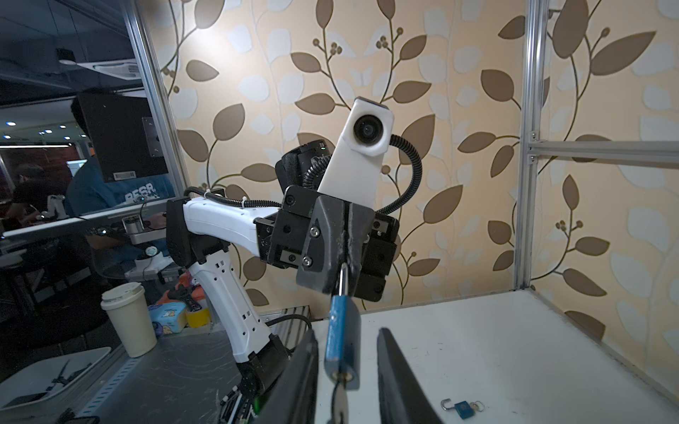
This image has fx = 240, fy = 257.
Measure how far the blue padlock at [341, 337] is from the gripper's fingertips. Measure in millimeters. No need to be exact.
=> 7 millimeters.
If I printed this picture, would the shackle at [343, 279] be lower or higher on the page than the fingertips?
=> Higher.
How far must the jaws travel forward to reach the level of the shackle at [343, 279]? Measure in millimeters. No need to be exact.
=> 25 millimeters.
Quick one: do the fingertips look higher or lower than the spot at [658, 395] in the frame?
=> Higher.
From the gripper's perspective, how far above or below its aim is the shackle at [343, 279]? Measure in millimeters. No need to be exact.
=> 7 millimeters up.
